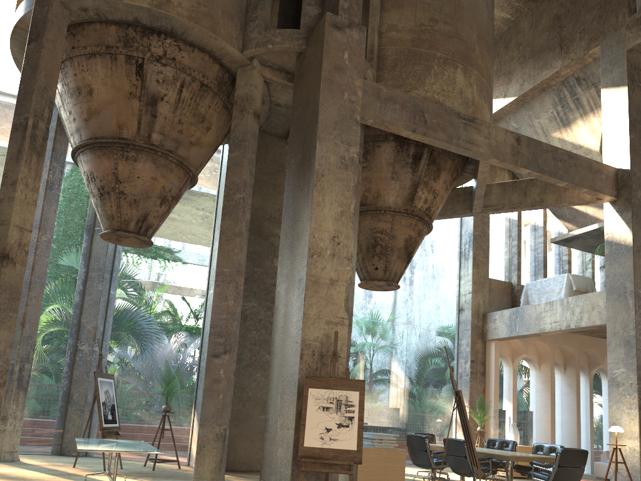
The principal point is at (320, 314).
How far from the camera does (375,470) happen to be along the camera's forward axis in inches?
286

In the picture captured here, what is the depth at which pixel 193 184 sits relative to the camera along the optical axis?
9.55 meters

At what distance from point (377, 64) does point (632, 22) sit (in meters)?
5.83

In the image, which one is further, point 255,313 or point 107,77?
point 255,313

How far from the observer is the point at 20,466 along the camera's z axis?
8526 millimetres

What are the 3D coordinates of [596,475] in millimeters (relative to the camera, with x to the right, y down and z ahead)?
(7039, 4101, 14042)

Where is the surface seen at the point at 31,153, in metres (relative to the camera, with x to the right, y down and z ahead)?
(-3.67, -2.06, 6.99)

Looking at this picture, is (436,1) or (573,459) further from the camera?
(436,1)

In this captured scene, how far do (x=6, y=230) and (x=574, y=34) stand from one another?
12.4m

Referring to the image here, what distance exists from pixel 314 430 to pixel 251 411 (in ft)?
14.3

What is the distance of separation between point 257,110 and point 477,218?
27.2ft

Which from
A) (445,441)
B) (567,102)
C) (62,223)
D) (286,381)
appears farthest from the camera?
(62,223)

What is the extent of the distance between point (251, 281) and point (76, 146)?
11.8ft

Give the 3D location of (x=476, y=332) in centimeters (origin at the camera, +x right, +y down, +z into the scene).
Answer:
(407, 45, 1439)

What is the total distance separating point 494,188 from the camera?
1199cm

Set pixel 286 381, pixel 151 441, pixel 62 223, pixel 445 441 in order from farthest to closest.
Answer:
pixel 62 223, pixel 151 441, pixel 445 441, pixel 286 381

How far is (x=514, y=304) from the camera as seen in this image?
49.4 ft

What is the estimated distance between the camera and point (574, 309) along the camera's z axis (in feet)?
39.1

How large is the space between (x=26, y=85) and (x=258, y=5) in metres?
3.52

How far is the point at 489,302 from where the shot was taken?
48.7 feet

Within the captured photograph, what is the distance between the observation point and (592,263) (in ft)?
54.0

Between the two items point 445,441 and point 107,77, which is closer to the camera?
point 107,77

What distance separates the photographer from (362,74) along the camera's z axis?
756 cm
